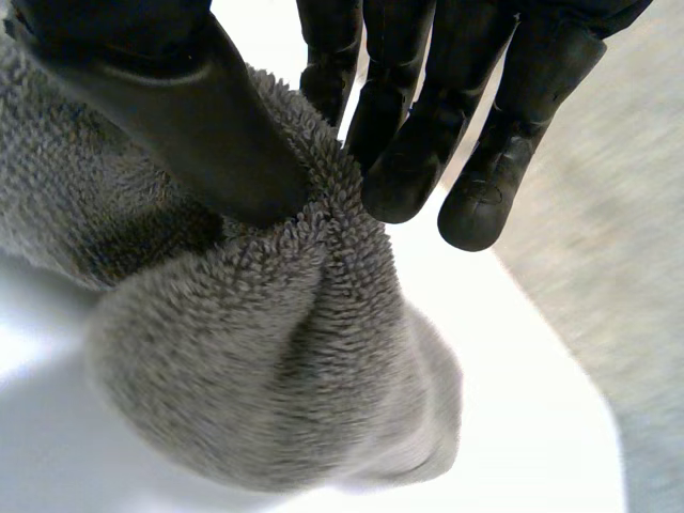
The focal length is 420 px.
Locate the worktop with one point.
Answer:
(524, 374)

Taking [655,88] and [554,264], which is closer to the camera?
[655,88]

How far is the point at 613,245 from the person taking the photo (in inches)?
21.99

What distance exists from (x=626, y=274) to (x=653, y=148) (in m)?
0.17

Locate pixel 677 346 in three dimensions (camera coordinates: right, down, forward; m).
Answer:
(0.446, 0.124, 0.549)

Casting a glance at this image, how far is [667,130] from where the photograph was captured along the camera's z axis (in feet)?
1.64

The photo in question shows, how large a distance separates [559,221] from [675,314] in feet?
0.60

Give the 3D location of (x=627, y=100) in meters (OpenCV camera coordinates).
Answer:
(0.357, -0.188, 0.514)

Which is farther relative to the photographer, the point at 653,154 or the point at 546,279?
the point at 546,279

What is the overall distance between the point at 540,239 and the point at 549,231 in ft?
0.07

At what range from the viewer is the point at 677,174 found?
0.51m

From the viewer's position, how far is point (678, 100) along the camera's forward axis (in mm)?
489

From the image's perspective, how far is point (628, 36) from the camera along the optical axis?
498 millimetres

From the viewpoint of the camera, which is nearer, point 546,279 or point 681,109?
point 681,109

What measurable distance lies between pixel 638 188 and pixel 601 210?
0.157ft

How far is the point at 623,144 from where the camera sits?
0.53 meters

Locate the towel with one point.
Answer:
(268,374)

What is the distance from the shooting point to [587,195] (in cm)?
56.1

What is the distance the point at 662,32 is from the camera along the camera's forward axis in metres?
0.48
